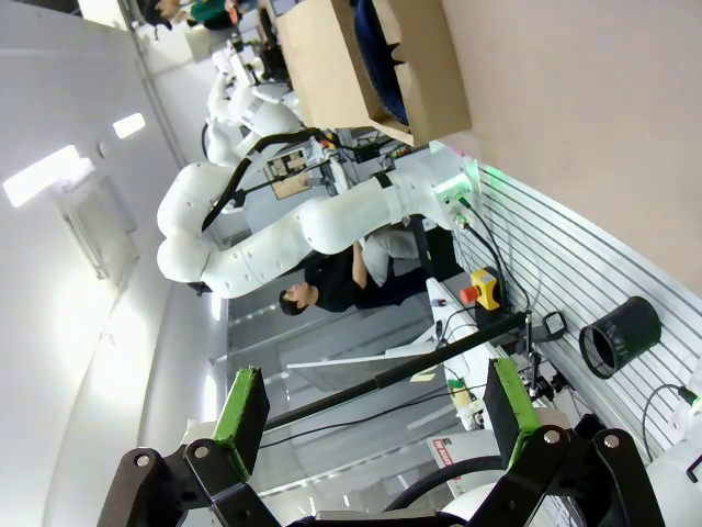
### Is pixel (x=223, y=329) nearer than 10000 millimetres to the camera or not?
Yes.

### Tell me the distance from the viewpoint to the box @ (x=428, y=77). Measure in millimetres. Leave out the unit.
439

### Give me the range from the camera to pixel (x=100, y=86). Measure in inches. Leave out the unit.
134.1

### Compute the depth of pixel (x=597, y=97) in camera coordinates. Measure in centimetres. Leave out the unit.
25.3

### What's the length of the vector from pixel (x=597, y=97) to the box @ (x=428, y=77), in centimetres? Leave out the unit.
23.3

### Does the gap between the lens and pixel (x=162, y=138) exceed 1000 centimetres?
No.

